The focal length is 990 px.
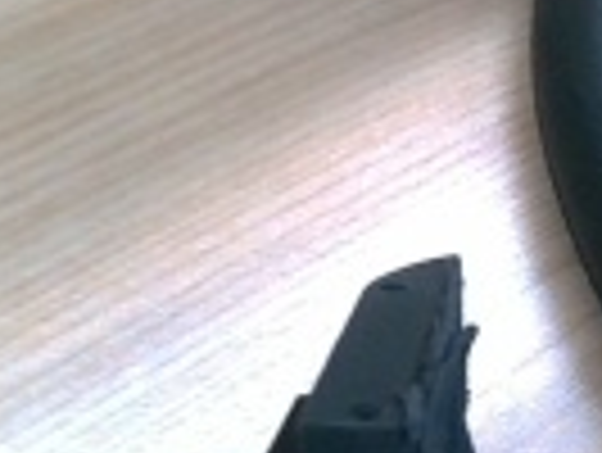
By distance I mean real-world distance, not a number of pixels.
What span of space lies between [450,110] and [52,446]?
0.076 m

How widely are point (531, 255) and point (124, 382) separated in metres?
0.060

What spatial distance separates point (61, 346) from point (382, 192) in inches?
1.97

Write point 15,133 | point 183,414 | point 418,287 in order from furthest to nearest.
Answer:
1. point 15,133
2. point 183,414
3. point 418,287

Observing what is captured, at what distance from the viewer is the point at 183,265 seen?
0.489ft

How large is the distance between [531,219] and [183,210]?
0.169 ft

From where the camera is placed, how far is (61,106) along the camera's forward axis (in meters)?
0.162

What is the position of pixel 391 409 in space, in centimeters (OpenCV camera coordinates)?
(0.7, 1.4, 7.4)

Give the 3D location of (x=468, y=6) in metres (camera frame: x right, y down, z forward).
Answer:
(0.028, -0.037, 0.166)

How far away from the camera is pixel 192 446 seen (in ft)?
0.450

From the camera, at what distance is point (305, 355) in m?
0.142

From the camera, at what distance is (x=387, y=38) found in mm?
164

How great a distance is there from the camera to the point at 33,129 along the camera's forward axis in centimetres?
16.0

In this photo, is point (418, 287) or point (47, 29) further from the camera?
point (47, 29)

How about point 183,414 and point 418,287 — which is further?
point 183,414

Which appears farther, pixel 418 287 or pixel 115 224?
pixel 115 224

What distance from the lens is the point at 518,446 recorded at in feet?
0.438

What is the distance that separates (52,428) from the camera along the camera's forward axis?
0.459 ft

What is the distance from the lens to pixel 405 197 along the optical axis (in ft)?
0.497

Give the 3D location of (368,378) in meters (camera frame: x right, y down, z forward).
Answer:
(0.006, 0.012, 0.080)

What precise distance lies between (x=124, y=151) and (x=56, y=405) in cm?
3.9

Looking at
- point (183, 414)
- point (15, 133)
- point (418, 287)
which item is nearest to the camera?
point (418, 287)
